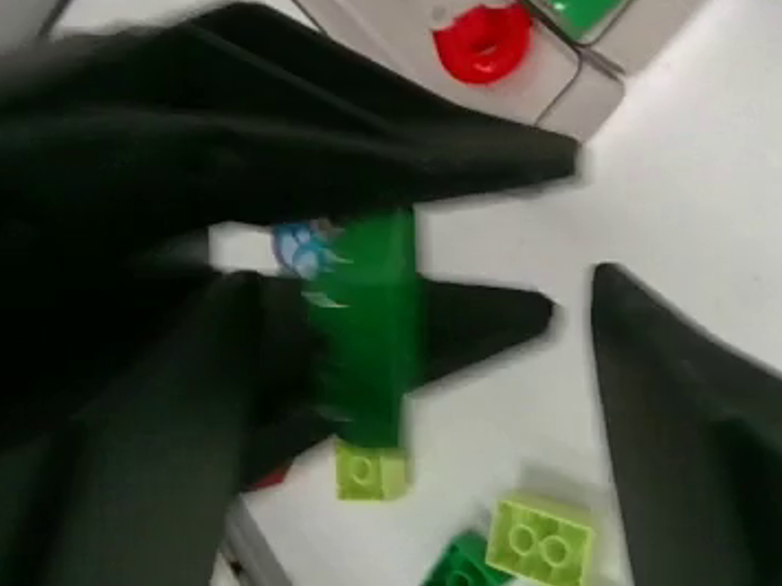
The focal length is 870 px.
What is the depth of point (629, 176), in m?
0.41
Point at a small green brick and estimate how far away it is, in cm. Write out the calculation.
Location: (541, 538)
Edge pixels: (493, 529), (590, 556)
Span in pixels = √((590 - 493)² + (556 - 529)²) = 101 px
Actual span ≈ 4.6 cm
Distance from the camera = focal length · actual span / span in pixels = 870 · 4.6 / 101 = 39.6 cm
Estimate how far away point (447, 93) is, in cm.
46.1
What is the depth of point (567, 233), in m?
0.42
